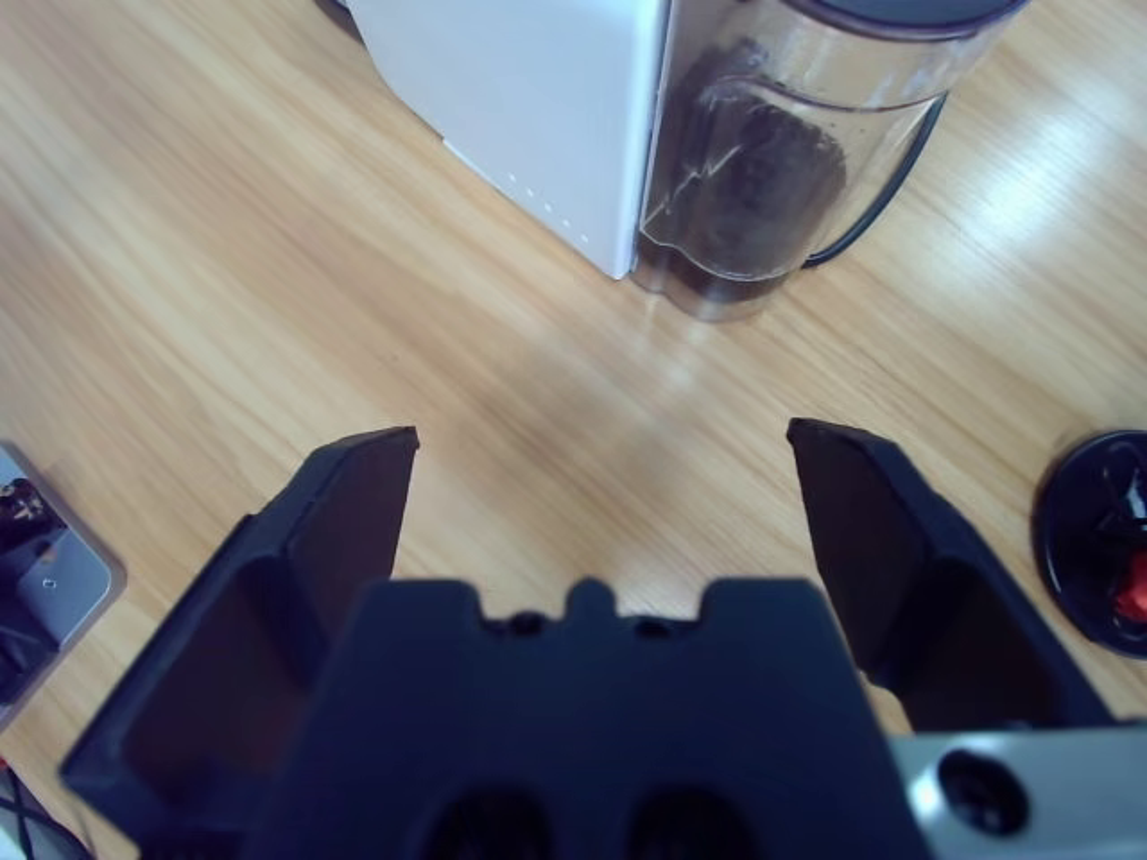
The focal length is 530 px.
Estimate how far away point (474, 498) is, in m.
0.261
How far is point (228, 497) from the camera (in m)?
0.260
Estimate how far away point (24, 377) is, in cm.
26.8
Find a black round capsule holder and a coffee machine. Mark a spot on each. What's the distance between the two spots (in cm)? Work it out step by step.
Black round capsule holder: at (1095, 540), depth ≈ 25.0 cm
Coffee machine: at (520, 88), depth ≈ 19.5 cm
Gap in the image plane ≈ 32.0 cm
Depth gap = 25.0 - 19.5 = 5.5 cm
Distance = √(gap in the image plane² + depth gap²) = √(32.0² + 5.5²) = 32.5 cm
